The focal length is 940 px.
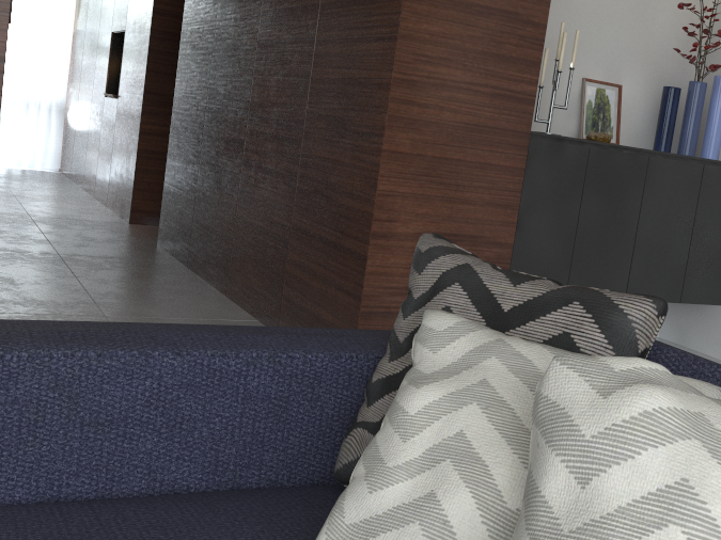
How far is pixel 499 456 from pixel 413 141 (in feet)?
6.77

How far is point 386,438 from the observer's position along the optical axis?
1145 mm

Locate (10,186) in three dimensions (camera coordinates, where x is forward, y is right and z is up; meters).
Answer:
(7.60, -2.75, 0.66)

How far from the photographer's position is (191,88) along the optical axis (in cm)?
513

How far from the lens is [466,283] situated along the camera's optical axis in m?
1.38

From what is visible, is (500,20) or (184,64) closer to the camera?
(500,20)

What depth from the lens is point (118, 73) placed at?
747 cm

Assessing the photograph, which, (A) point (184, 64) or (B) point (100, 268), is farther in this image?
(A) point (184, 64)

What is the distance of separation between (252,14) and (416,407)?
3428 mm

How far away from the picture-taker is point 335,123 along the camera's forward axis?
3326 mm

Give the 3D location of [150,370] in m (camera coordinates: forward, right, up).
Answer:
(1.32, -0.29, -0.14)

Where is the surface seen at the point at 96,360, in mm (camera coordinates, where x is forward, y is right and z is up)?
(1291, -351, -120)

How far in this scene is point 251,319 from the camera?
394 cm

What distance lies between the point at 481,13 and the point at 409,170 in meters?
0.57

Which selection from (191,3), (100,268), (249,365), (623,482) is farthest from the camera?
(191,3)

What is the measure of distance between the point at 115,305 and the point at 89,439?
263cm

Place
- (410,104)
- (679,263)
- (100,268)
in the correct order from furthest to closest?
(100,268) > (679,263) > (410,104)

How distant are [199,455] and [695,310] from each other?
312 cm

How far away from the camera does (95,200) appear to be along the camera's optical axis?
745 centimetres

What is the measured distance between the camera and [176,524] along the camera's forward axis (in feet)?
3.97

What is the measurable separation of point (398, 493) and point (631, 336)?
0.40m

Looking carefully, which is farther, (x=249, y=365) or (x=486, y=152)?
(x=486, y=152)

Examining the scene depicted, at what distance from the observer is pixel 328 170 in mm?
3362
